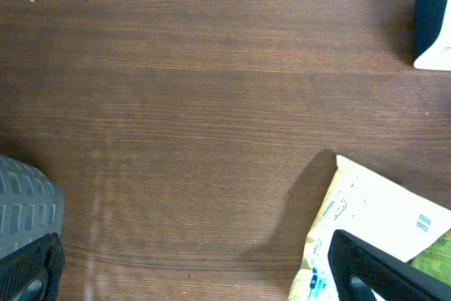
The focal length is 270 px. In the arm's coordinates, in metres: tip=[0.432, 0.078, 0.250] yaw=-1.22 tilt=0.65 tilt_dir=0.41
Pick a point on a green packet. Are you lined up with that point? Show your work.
Green packet: at (439, 262)
Going straight down, the gripper lands at: (207, 216)
Offset right in the image ≈ 0.249 m
Offset up in the image ≈ -0.044 m
Image right, in the arm's axes = (cos(yaw), sin(yaw)) = (cos(-1.22), sin(-1.22)) = (0.344, -0.939)
Image up, in the arm's axes = (-sin(yaw), cos(yaw)) = (0.939, 0.344)
Move = offset right × image right + offset up × image up = 0.249 × (0.344, -0.939) + (-0.044) × (0.939, 0.344) = (0.044, -0.249) m
Goal = tip + move = (0.432, 0.078) + (0.044, -0.249) = (0.476, -0.171) m
Length of the move = √(0.044² + (-0.249)²) = 0.253 m
Lined up (within 0.02 m)? 0.253 ≥ 0.02, so no
